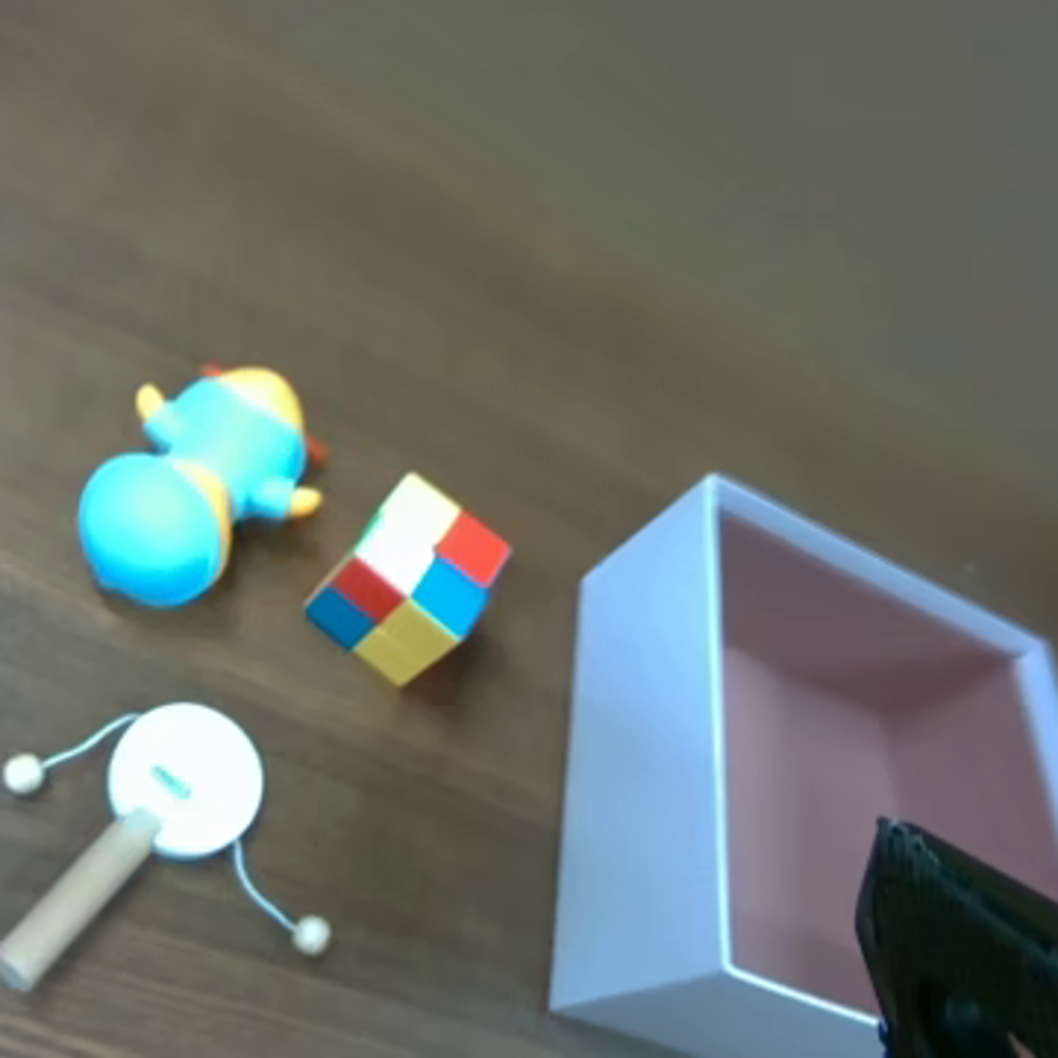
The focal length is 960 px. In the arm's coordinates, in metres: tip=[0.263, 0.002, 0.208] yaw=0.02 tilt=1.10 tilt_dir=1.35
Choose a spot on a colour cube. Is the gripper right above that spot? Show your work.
Colour cube: at (398, 601)
Going straight down, the gripper lands at: (62, 1054)
Gap right in the picture: about 0.080 m
Gap up in the picture: about 0.143 m
Picture right, in the arm's axes = (cos(yaw), sin(yaw)) = (cos(0.02), sin(0.02)) = (1.000, 0.020)
Picture up, in the arm's axes = (-sin(yaw), cos(yaw)) = (-0.020, 1.000)
Move = gap right * picture right + gap up * picture up = 0.080 * (1.000, 0.020) + 0.143 * (-0.020, 1.000) = (0.077, 0.145) m
New position = tip + move = (0.263, 0.002) + (0.077, 0.145) = (0.340, 0.147) m
Distance to move = sqrt(0.077^2 + 0.145^2) = 0.164 m
Lined up (within 0.02 m)? 0.164 >= 0.02, so no
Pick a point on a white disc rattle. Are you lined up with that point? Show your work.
White disc rattle: at (183, 768)
Going straight down, the gripper lands at: (62, 1054)
Gap right in the picture: about 0.020 m
Gap up in the picture: about 0.084 m
Picture right, in the arm's axes = (cos(yaw), sin(yaw)) = (cos(0.02), sin(0.02)) = (1.000, 0.020)
Picture up, in the arm's axes = (-sin(yaw), cos(yaw)) = (-0.020, 1.000)
Move = gap right * picture right + gap up * picture up = 0.020 * (1.000, 0.020) + 0.084 * (-0.020, 1.000) = (0.018, 0.084) m
New position = tip + move = (0.263, 0.002) + (0.018, 0.084) = (0.281, 0.086) m
Distance to move = sqrt(0.018^2 + 0.084^2) = 0.086 m
Lined up (within 0.02 m)? 0.086 >= 0.02, so no
